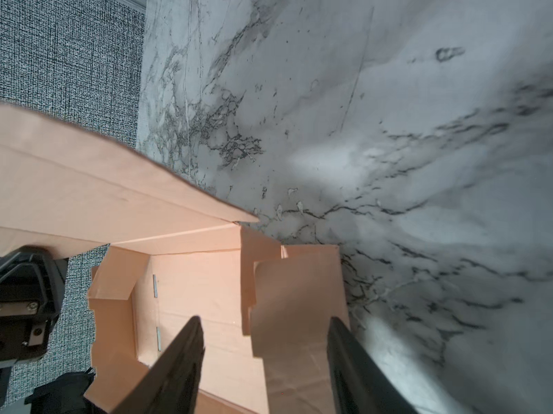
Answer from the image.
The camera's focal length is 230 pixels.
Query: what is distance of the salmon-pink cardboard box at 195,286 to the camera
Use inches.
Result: Around 8.1 inches.
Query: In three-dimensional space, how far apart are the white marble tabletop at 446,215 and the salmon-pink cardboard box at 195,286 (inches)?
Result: Around 7.5 inches.
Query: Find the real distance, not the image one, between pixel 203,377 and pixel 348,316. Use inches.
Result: Around 6.1 inches.
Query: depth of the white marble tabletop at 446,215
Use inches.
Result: Around 3.4 inches.
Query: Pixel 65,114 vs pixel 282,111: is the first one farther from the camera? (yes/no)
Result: Yes.
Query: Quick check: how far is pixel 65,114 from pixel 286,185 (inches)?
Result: Around 27.4 inches.
